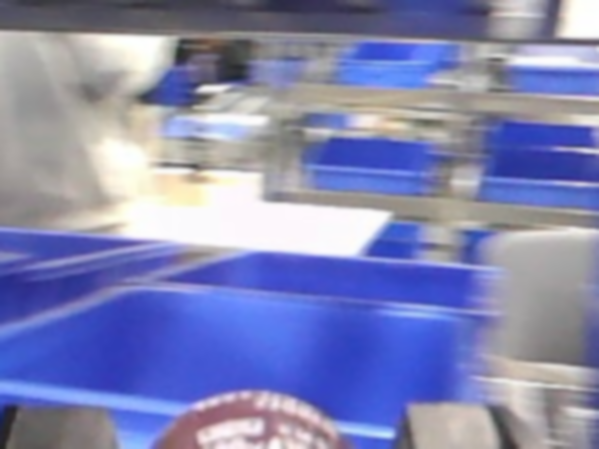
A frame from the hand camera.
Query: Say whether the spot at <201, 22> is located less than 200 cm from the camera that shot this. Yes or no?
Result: yes
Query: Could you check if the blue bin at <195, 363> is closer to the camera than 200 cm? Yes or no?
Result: yes
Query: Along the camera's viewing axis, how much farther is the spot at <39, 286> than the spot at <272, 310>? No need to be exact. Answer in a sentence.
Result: The distance from the camera to the spot at <39, 286> exceeds that to the spot at <272, 310> by 22 cm.
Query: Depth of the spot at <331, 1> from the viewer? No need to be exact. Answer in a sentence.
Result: The spot at <331, 1> sits 114 cm from the camera.
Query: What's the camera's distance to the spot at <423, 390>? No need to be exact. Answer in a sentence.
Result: In camera coordinates, the spot at <423, 390> has a depth of 85 cm.
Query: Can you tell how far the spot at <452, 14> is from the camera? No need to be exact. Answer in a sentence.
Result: The range from the camera to the spot at <452, 14> is 113 cm.
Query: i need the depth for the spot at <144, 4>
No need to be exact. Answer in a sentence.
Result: The spot at <144, 4> lies at roughly 121 cm from the camera.
